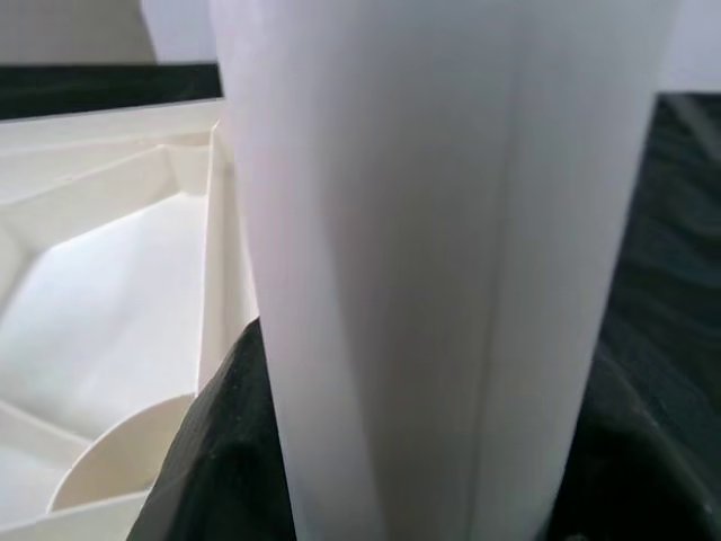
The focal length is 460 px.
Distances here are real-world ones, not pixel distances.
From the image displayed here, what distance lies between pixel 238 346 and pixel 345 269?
0.085 feet

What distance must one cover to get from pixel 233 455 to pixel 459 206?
0.133ft

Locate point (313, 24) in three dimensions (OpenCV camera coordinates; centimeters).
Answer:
(-0.5, -2.4, 4.6)

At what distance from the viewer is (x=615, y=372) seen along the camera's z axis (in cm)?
6.2

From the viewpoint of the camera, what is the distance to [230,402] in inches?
2.41

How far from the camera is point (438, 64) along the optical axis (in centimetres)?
4.6

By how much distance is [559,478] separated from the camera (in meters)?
0.060

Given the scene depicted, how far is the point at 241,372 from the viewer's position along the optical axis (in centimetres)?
6.5

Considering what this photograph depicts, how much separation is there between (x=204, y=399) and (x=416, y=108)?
0.047m

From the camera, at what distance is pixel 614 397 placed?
2.34 inches

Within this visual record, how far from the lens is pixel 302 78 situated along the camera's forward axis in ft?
0.159

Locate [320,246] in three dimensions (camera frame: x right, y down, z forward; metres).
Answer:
(-0.005, -0.002, 0.055)

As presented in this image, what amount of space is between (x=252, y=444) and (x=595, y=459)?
4.4 centimetres

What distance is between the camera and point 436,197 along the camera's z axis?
5.0 cm

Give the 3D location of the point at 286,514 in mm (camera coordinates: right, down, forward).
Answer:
(-10, 35, 63)

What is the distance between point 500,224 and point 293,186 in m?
0.024

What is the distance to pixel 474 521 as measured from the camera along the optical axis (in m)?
0.057

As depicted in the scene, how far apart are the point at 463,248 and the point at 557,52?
0.022 meters
